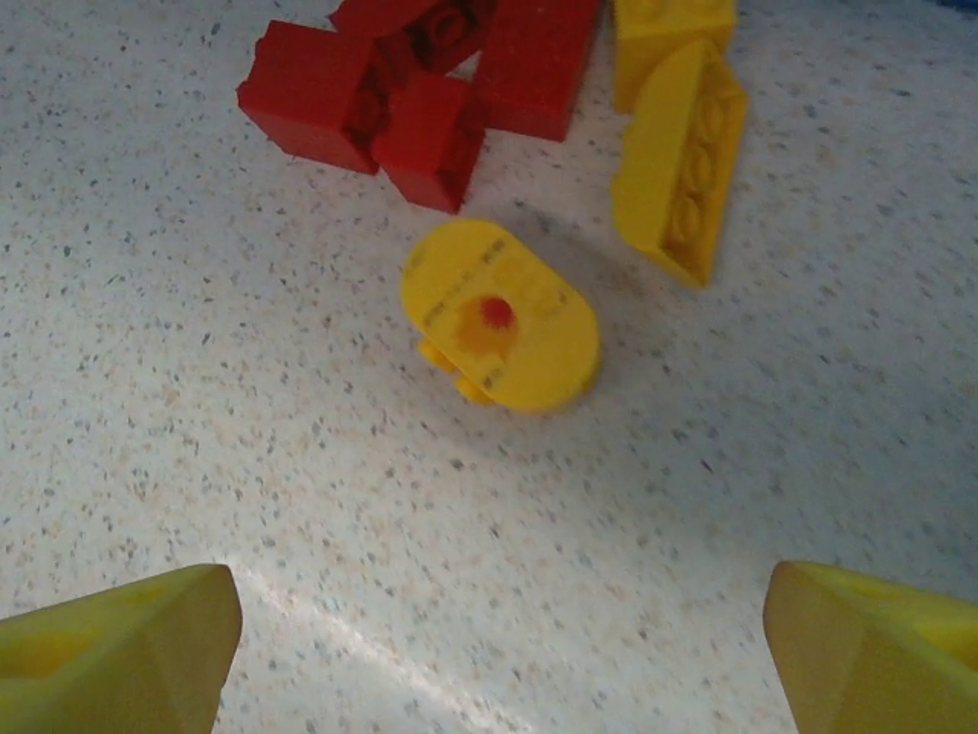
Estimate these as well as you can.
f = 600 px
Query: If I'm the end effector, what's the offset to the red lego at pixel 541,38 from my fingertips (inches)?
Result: Right: 1 in, up: 3 in, forward: 6 in
